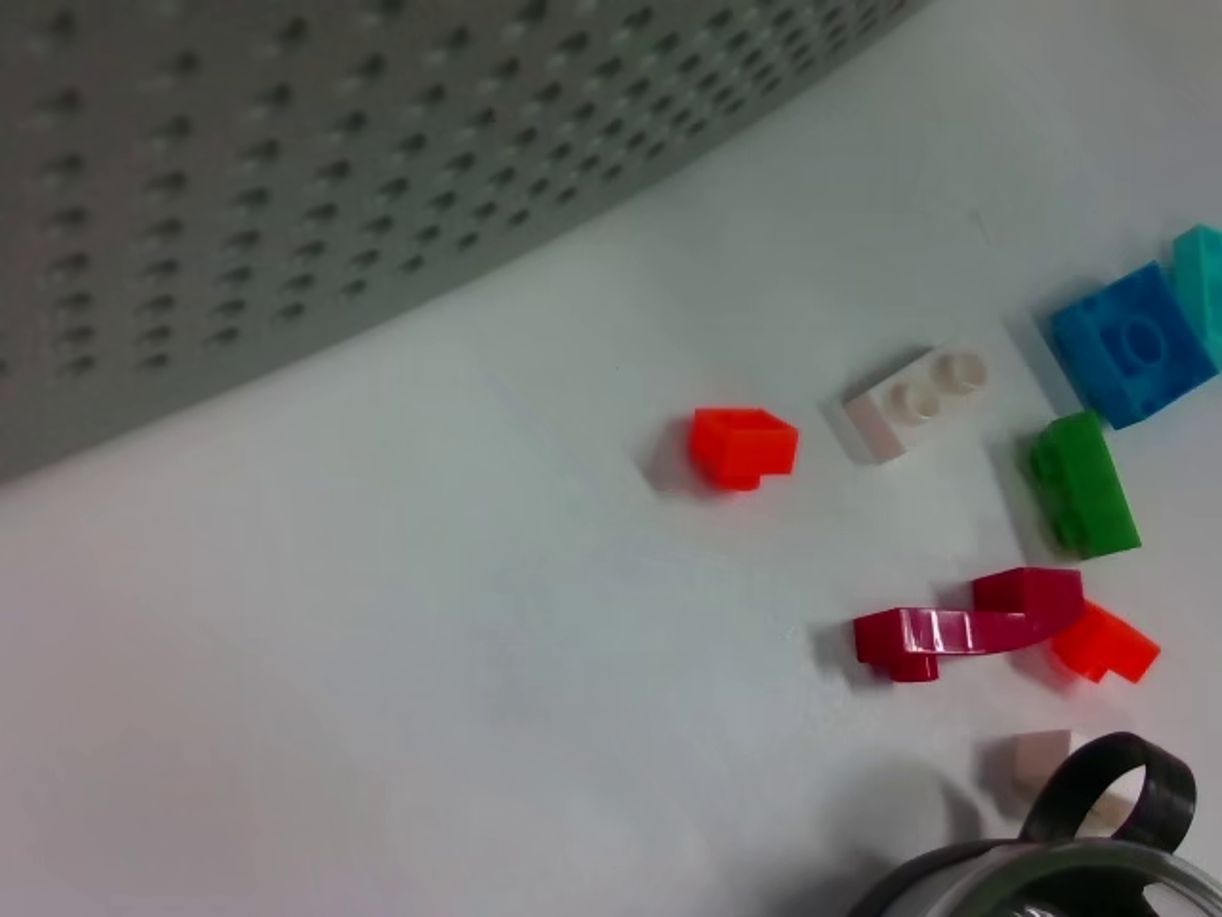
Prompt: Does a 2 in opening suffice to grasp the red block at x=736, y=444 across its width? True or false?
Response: True.

